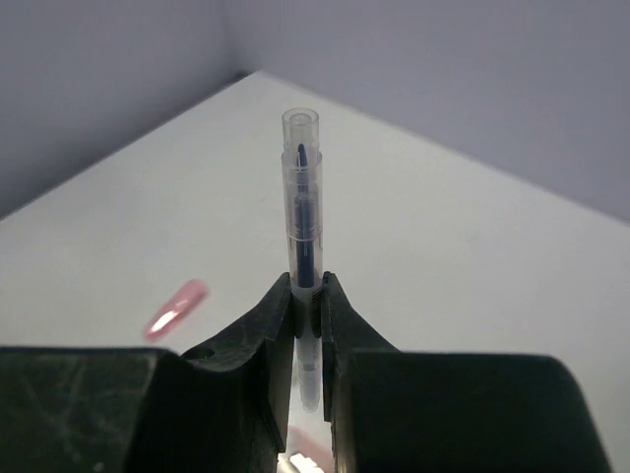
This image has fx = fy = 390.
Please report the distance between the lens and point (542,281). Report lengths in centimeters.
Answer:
45.1 centimeters.
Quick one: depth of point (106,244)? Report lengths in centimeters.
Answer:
53.7 centimeters.
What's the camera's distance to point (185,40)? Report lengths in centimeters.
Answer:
73.3 centimeters.
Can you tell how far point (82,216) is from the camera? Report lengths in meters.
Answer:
0.576 meters.
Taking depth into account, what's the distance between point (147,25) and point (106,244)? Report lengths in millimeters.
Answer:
402 millimeters.
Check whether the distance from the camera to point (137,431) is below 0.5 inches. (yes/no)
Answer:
No.
